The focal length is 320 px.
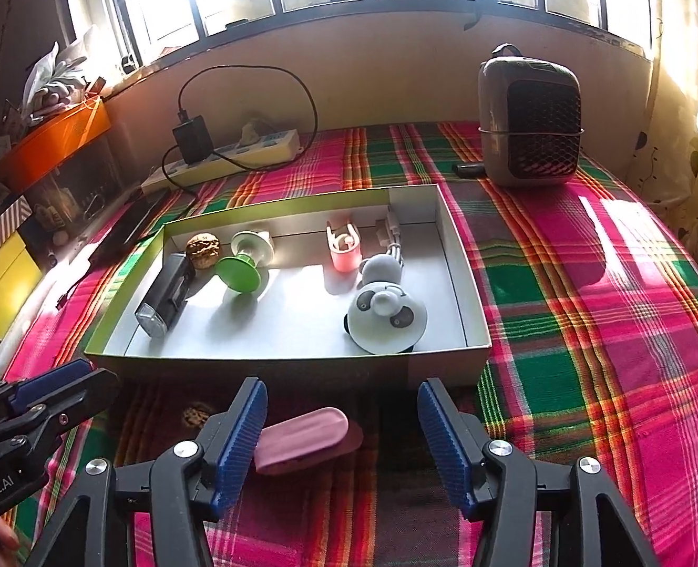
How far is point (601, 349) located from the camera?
15.0cm

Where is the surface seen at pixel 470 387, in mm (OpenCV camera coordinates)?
(63, 52, 152)

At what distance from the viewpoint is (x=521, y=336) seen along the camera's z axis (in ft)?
0.55

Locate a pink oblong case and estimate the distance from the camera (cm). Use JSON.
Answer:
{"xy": [308, 437], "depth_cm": 12.2}

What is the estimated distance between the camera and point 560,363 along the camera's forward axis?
0.15 meters

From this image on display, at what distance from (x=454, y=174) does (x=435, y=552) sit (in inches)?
13.16

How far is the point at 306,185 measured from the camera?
13.62 inches

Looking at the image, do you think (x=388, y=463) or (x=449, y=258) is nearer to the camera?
(x=388, y=463)

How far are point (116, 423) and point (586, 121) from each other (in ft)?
2.47

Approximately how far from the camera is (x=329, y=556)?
101 millimetres

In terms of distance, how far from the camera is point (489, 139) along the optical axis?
0.27 metres

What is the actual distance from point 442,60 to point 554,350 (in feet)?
1.50

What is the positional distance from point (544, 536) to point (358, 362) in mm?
122

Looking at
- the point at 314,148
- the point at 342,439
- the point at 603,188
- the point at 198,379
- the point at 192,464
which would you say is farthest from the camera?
the point at 314,148

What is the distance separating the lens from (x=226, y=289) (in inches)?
9.13

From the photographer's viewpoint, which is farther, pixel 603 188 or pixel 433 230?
pixel 603 188

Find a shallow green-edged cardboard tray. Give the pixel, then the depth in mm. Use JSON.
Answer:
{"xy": [447, 361], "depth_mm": 135}

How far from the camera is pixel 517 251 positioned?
0.724ft

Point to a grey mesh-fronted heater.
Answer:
(531, 120)

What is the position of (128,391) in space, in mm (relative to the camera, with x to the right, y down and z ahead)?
(-151, 72, 175)
